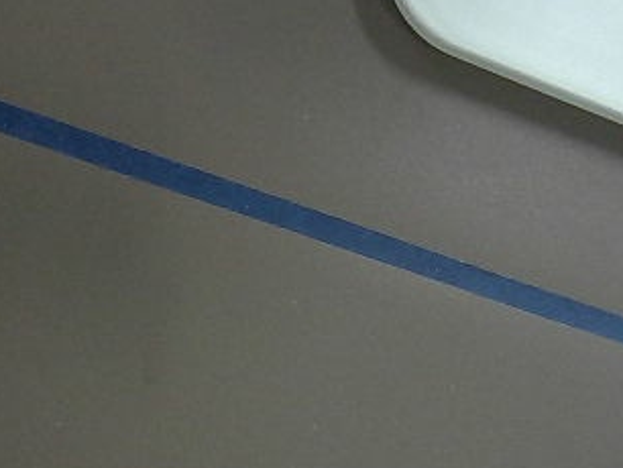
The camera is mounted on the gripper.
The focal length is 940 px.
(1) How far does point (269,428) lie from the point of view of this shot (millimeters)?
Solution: approximately 309 mm
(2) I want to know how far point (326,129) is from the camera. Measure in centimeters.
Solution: approximately 33.7 cm
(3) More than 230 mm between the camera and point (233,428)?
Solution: yes
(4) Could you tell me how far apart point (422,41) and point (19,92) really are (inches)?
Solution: approximately 5.6 in
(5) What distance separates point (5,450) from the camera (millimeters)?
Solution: approximately 288 mm
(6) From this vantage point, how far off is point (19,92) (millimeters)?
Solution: approximately 314 mm
